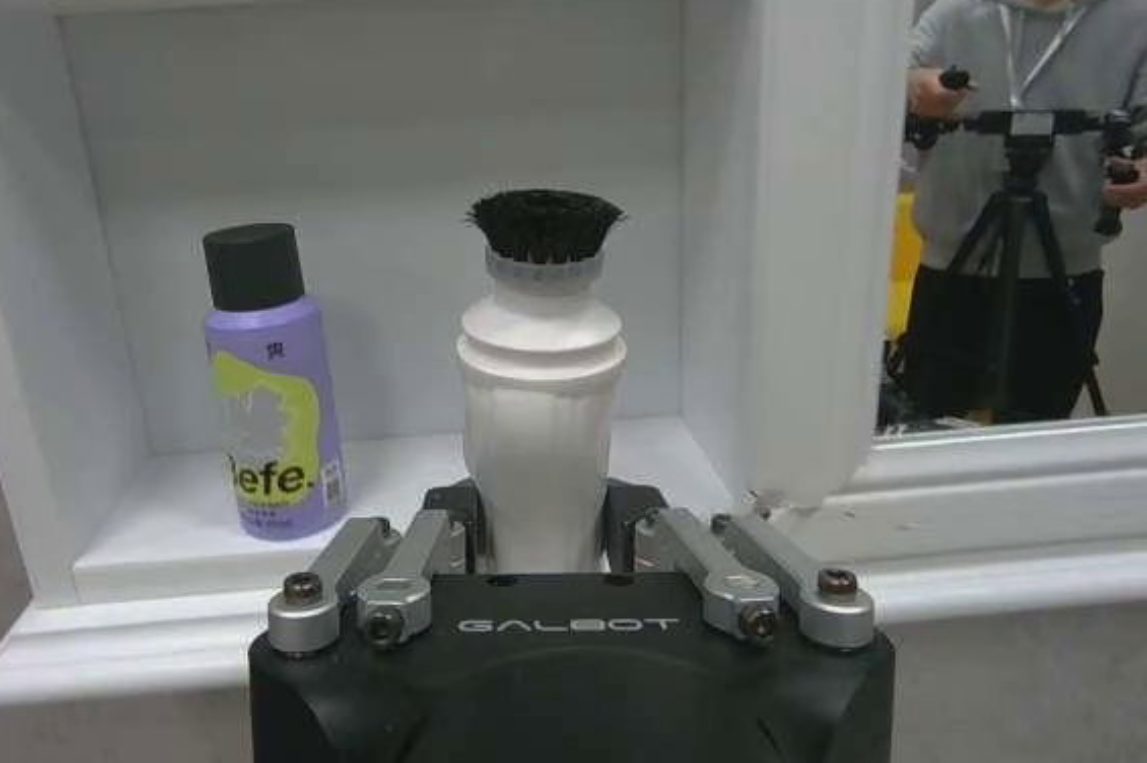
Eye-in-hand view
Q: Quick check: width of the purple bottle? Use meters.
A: Around 0.042 meters, I'd say.
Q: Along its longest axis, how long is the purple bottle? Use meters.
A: Maybe 0.123 meters.
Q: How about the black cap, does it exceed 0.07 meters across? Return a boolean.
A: False
